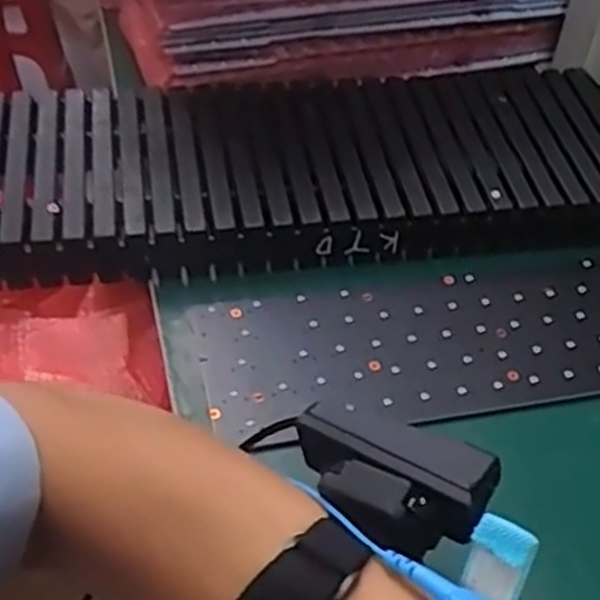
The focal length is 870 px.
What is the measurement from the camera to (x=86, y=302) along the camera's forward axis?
1134 mm

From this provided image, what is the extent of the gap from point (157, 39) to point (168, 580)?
0.378m

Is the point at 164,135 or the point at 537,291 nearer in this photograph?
the point at 537,291

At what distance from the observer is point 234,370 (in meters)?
0.426

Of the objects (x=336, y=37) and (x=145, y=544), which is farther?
(x=336, y=37)

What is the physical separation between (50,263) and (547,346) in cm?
26.0

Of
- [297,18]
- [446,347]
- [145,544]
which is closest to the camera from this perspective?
[145,544]

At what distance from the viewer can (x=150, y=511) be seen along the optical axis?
0.300 m

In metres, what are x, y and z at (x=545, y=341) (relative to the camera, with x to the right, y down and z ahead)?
(0.128, 0.022, 0.451)

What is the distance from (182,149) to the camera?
0.511 meters

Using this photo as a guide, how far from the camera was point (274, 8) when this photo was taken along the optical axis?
1.876 feet

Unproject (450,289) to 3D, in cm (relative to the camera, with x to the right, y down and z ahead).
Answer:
(8.2, -0.6, 47.2)

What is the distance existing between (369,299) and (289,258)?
5.0 centimetres

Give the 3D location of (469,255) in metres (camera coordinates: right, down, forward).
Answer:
(0.097, -0.025, 0.497)

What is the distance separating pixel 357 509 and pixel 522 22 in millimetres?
447

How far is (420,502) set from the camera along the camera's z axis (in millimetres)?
291

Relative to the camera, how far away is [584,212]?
48.8 centimetres

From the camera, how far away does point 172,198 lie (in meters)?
0.486

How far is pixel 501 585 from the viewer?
0.271m

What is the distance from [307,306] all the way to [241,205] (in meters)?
0.073

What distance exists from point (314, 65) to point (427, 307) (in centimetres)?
23.0

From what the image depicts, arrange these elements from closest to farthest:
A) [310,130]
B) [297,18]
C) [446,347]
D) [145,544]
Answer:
[145,544] → [446,347] → [310,130] → [297,18]

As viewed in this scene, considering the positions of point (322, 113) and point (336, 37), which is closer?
point (322, 113)
